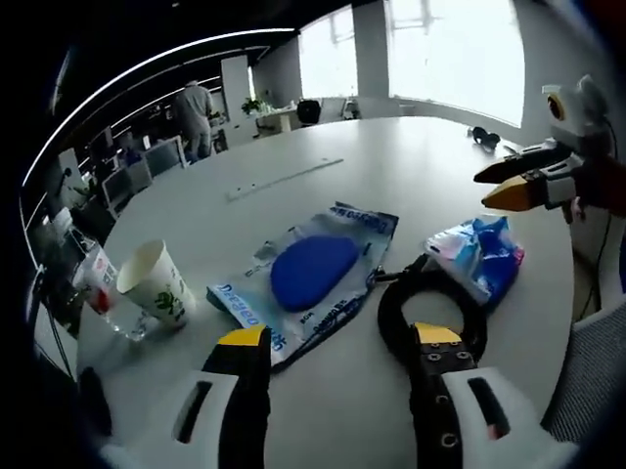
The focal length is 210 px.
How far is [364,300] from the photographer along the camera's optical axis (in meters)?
0.19

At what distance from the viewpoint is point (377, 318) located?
0.581 ft

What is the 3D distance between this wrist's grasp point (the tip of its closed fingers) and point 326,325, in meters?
0.05

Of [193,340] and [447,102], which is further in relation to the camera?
[447,102]

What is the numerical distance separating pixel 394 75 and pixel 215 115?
4.24 m

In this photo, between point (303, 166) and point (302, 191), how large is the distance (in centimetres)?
14.1

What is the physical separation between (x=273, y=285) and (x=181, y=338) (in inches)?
4.88

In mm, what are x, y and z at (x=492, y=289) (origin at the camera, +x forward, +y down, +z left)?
(159, 49, -161)

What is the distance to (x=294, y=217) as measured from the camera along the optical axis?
0.31 meters

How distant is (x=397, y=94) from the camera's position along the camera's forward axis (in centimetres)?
209.6

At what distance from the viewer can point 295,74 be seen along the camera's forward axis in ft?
10.91

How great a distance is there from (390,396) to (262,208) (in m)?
0.33

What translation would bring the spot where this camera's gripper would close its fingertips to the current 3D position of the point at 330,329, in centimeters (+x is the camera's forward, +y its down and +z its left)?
(4.7, 2.8, 0.0)

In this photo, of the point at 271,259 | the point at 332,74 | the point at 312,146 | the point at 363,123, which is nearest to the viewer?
the point at 271,259

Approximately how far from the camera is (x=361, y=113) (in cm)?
129.0

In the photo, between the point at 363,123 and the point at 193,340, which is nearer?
the point at 193,340

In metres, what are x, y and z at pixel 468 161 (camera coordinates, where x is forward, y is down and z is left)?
(0.509, -0.245, -0.418)

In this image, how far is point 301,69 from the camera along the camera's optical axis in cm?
316.1

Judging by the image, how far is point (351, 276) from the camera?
21.6 cm

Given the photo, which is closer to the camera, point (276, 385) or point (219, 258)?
point (276, 385)

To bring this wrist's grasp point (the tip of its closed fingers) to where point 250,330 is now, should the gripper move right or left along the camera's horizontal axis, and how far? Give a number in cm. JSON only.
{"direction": "left", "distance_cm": 4.3}

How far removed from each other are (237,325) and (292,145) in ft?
2.16

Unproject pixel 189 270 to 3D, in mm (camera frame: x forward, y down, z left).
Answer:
(235, 41, 200)

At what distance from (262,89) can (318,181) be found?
6.20 meters

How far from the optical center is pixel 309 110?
6.714 ft

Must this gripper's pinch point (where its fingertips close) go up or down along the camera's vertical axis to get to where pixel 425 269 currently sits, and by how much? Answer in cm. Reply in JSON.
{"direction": "up", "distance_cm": 2.0}

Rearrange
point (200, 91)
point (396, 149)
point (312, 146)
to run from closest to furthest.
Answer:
point (396, 149) < point (312, 146) < point (200, 91)
